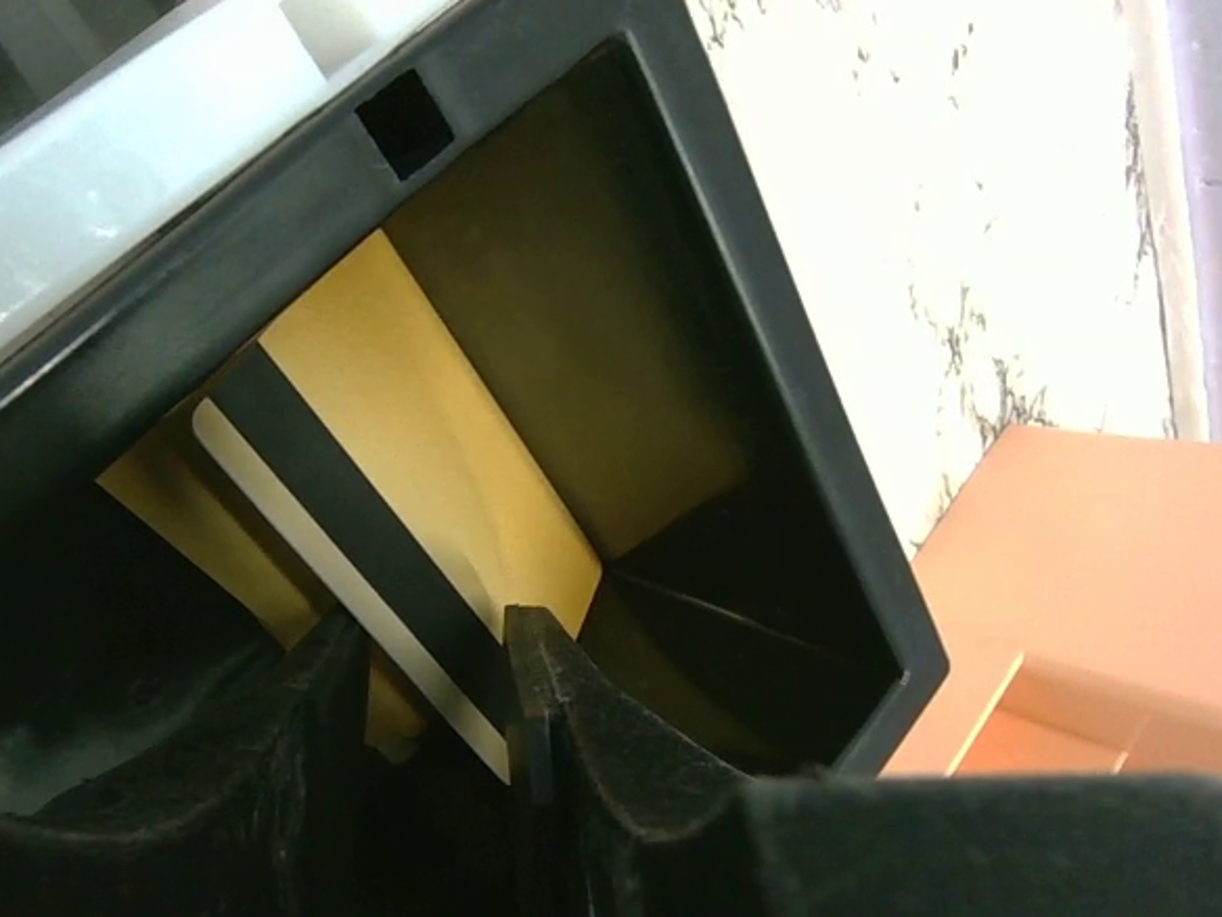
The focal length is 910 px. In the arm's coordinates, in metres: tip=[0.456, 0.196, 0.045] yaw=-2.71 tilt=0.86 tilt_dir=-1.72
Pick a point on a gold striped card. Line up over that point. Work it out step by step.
Gold striped card: at (423, 451)
Where the gripper would land: (438, 620)
Gap right in the image ≈ 0.005 m
Gap up in the image ≈ 0.026 m
Image right, in the arm's axes = (cos(yaw), sin(yaw)) = (cos(-2.71), sin(-2.71)) = (-0.908, -0.418)
Image up, in the arm's axes = (-sin(yaw), cos(yaw)) = (0.418, -0.908)
Move = gap right · image right + gap up · image up = 0.005 · (-0.908, -0.418) + 0.026 · (0.418, -0.908) = (0.006, -0.026) m
Target = tip + move = (0.456, 0.196) + (0.006, -0.026) = (0.462, 0.170) m
Distance to move = √(0.006² + (-0.026)²) = 0.027 m
Lined up to begin with (within 0.02 m)? 0.027 ≥ 0.02, so no
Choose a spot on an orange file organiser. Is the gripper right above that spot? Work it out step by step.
Orange file organiser: at (1135, 608)
Where the gripper would land: (438, 620)
Gap right in the image ≈ 0.180 m
Gap up in the image ≈ -0.020 m
Image right, in the arm's axes = (cos(yaw), sin(yaw)) = (cos(-2.71), sin(-2.71)) = (-0.908, -0.418)
Image up, in the arm's axes = (-sin(yaw), cos(yaw)) = (0.418, -0.908)
Move = gap right · image right + gap up · image up = 0.180 · (-0.908, -0.418) + (-0.020) · (0.418, -0.908) = (-0.172, -0.057) m
Target = tip + move = (0.456, 0.196) + (-0.172, -0.057) = (0.284, 0.139) m
Distance to move = √((-0.172)² + (-0.057)²) = 0.181 m
Lined up (within 0.02 m)? 0.181 ≥ 0.02, so no
